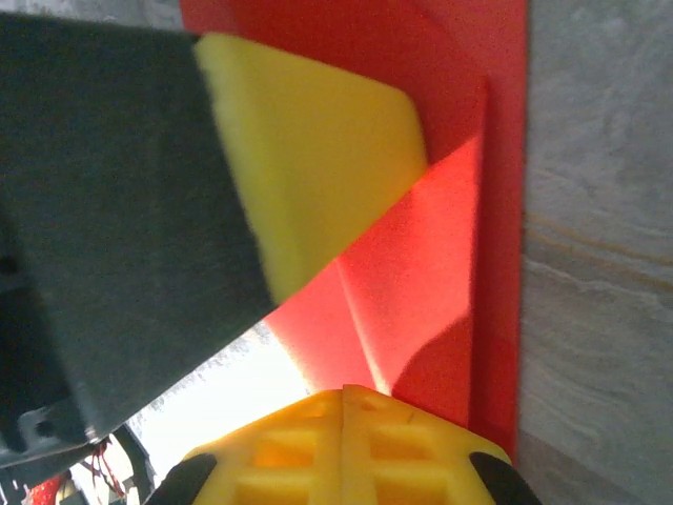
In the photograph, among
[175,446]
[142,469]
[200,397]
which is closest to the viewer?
[200,397]

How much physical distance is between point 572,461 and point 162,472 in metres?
0.299

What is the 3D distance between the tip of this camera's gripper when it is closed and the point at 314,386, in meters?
0.033

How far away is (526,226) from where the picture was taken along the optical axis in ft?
0.224

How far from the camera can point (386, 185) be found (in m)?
0.067

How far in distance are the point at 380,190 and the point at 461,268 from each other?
0.081ft

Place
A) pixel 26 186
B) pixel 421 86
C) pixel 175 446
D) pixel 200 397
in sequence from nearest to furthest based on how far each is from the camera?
pixel 26 186
pixel 421 86
pixel 200 397
pixel 175 446

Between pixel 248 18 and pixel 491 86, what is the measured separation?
0.215 ft

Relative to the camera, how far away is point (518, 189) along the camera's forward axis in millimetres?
67

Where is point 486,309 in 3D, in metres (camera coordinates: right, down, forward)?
(0.028, 0.011, 0.077)

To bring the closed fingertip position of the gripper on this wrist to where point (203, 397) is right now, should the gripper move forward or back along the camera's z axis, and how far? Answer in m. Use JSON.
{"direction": "forward", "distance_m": 0.098}

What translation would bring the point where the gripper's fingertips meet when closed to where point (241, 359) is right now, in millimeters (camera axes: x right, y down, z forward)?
(-37, 4, 61)

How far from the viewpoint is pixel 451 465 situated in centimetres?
6.0

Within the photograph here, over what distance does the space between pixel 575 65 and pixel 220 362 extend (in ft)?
0.507

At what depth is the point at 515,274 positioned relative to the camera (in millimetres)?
72

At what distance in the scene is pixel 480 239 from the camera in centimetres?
7.4

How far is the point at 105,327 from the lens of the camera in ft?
0.177

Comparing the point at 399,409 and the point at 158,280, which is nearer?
the point at 158,280

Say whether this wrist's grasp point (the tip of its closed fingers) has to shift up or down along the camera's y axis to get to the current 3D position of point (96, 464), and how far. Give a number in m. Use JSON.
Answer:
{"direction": "down", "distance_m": 0.167}

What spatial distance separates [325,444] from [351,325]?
0.133ft

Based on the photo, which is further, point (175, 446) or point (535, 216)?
point (175, 446)

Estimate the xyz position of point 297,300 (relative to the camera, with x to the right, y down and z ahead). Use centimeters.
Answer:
(-1.2, 1.4, 11.9)

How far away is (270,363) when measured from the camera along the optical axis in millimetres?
140

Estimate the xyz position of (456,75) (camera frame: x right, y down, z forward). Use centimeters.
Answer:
(2.0, -3.0, 6.9)

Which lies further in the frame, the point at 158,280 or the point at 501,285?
the point at 501,285

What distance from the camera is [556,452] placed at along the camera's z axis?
0.076 m
